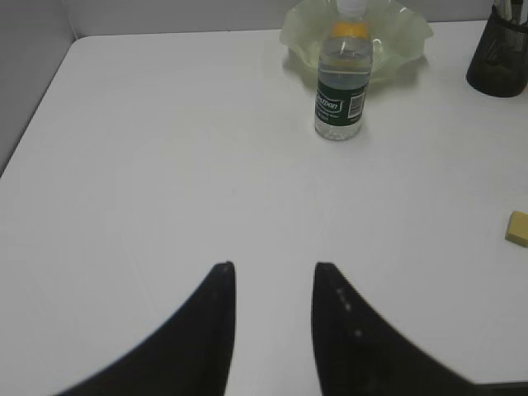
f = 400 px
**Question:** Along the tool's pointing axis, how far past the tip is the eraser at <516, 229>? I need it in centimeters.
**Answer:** 25.7 cm along the approach axis.

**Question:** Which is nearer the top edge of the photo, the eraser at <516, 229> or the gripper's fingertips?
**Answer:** The eraser at <516, 229> is nearer the top of the photo than the gripper's fingertips.

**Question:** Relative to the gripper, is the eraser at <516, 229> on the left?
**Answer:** No.

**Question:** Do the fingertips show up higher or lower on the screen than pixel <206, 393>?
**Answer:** The fingertips are higher in the camera image.

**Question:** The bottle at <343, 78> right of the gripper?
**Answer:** Yes.

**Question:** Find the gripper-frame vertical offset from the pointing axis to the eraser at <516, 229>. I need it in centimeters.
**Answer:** It's 11.3 cm down in the gripper's frame.

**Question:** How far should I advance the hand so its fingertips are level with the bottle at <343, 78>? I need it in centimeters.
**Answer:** Still 35.0 cm.

